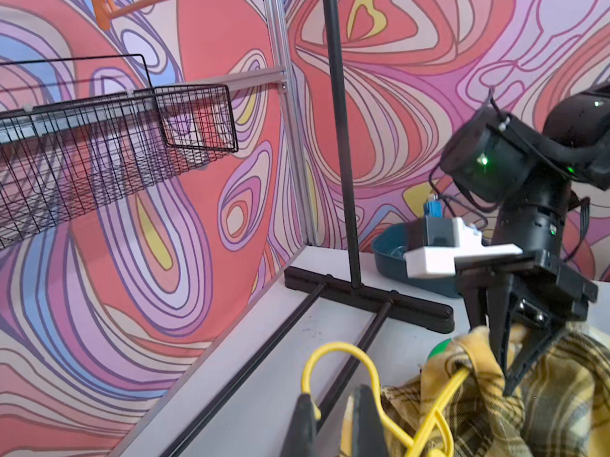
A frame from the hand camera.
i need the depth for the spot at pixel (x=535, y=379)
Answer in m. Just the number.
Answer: 0.272
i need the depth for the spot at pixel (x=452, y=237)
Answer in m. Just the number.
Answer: 0.281
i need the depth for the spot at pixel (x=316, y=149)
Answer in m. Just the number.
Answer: 0.928
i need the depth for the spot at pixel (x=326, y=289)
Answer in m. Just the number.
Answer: 0.752
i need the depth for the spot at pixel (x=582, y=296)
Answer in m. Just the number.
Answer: 0.261
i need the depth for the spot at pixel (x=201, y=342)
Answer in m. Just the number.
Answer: 0.703
